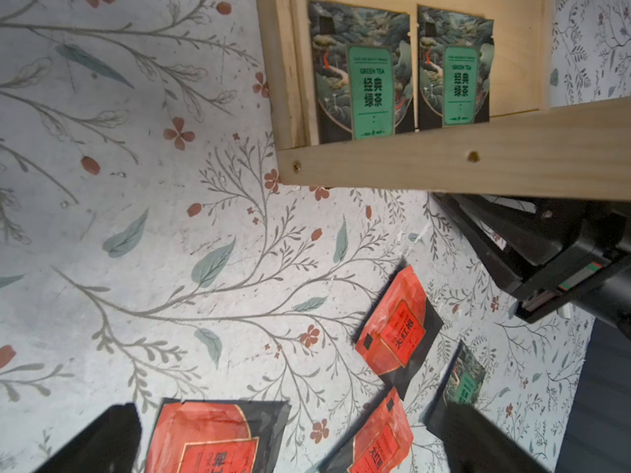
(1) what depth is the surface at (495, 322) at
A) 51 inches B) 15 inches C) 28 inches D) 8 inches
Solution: B)
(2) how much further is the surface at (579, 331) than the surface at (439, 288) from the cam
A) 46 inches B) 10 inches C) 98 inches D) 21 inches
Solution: B)
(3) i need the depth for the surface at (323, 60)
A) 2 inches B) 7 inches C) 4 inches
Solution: B)
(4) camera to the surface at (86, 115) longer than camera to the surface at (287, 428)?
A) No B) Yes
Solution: A)
